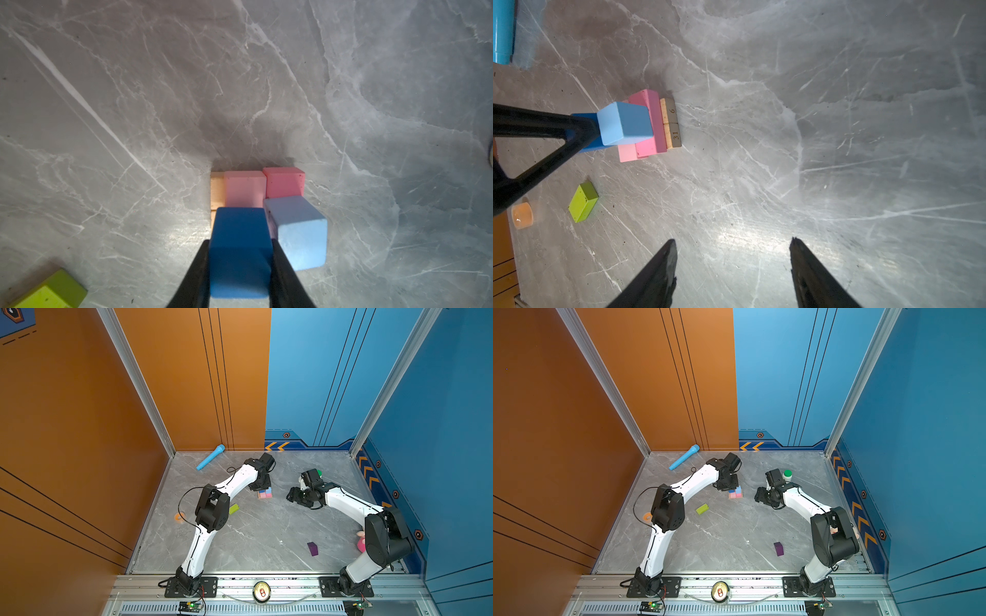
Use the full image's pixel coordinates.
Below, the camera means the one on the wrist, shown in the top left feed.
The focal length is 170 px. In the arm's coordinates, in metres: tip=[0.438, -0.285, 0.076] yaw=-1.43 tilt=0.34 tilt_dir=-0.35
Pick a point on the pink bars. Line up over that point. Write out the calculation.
Pink bars: at (244, 188)
Going straight down, the gripper lands at: (239, 251)
Gap right in the picture ≈ 0.008 m
Gap up in the picture ≈ 0.022 m
Picture right, in the arm's axes = (cos(yaw), sin(yaw)) = (cos(-1.43), sin(-1.43)) = (0.140, -0.990)
Picture up, in the arm's axes = (-sin(yaw), cos(yaw)) = (0.990, 0.140)
Move = gap right × picture right + gap up × picture up = 0.008 × (0.140, -0.990) + 0.022 × (0.990, 0.140) = (0.023, -0.005) m
Goal = tip + move = (0.438, -0.285) + (0.023, -0.005) = (0.461, -0.290) m
Distance to move = √(0.023² + (-0.005)²) = 0.024 m
Already lined up (within 0.02 m)? 0.024 ≥ 0.02, so no
